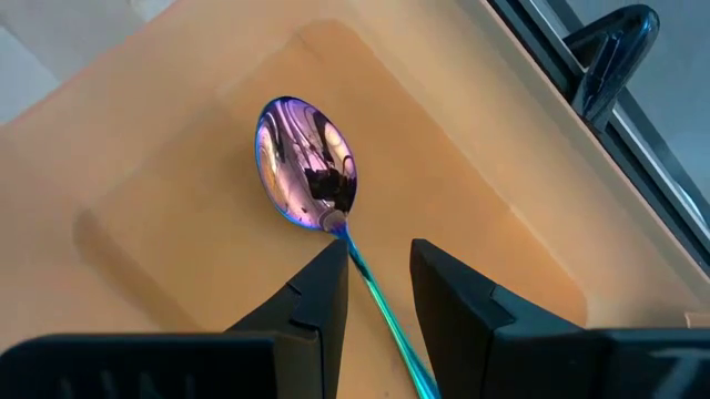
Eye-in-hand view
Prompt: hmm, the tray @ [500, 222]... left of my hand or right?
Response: Right.

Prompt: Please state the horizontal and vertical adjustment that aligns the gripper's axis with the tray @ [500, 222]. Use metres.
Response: Right: 0.074 metres, down: 0.030 metres.

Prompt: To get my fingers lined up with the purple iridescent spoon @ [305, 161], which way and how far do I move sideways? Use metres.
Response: Left: 0.030 metres.

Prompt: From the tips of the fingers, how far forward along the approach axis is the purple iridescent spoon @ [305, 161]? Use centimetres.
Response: 5.0 centimetres.

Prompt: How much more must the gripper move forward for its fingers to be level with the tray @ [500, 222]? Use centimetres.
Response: 9.3 centimetres.

